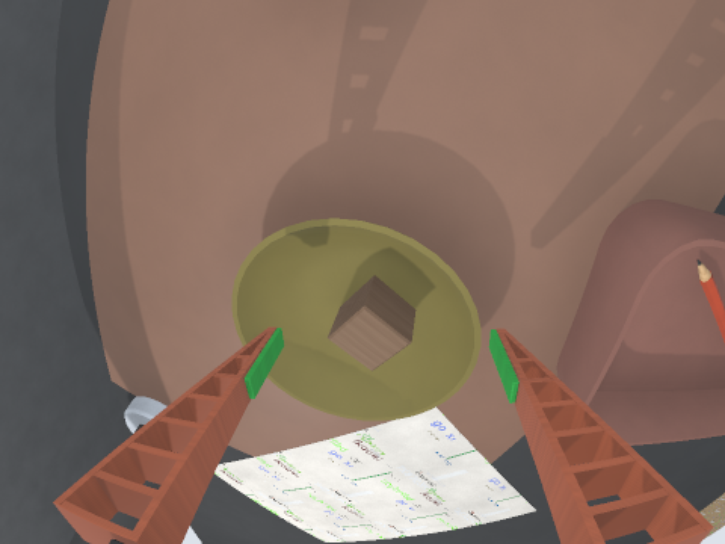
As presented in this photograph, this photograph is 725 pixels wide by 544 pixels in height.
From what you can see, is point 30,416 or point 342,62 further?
point 30,416

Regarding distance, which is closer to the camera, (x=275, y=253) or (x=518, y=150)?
(x=518, y=150)

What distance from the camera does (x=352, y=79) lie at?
0.146 meters

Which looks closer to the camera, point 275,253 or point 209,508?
point 275,253

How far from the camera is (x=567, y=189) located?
0.149 m

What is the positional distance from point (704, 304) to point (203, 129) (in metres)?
0.298

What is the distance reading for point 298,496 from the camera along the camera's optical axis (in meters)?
0.351

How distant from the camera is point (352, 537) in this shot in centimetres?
39.7

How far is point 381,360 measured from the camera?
0.177 m

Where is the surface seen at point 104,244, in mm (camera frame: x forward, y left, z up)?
(224, 185, 19)

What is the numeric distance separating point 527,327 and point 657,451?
0.707ft

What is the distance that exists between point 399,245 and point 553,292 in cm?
8.6

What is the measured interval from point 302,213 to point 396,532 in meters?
0.388

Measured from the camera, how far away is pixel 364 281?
0.191 metres

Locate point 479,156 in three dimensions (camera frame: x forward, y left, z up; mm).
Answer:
(151, -50, 51)

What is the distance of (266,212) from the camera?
186mm

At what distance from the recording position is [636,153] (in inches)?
5.18
